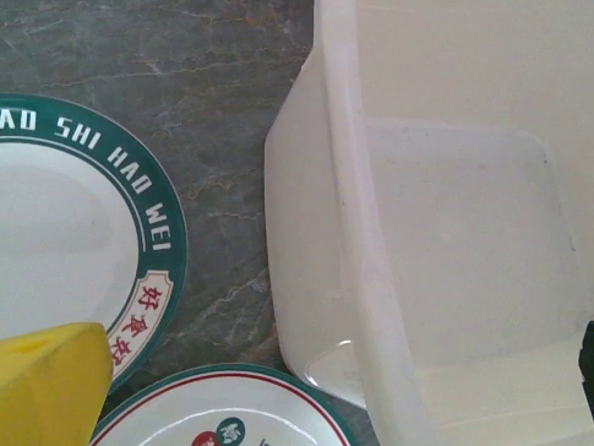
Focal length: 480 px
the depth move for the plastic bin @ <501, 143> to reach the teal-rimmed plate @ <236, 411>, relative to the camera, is closer
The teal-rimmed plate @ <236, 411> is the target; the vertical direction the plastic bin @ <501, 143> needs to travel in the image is down.
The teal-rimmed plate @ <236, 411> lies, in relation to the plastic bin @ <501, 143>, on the left side of it in the image.
